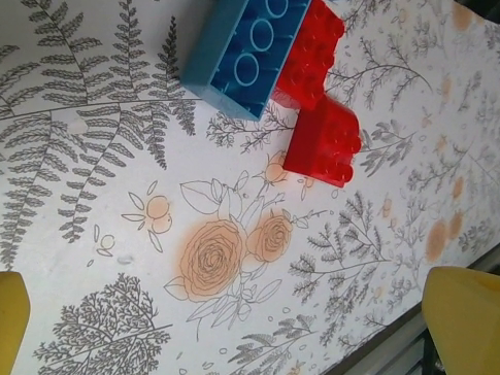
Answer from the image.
How much must you move, and which ways, to put your fingers on the blue brick seen at 245,32? Roughly is fine.
=> Right 1 cm, up 4 cm, forward 9 cm.
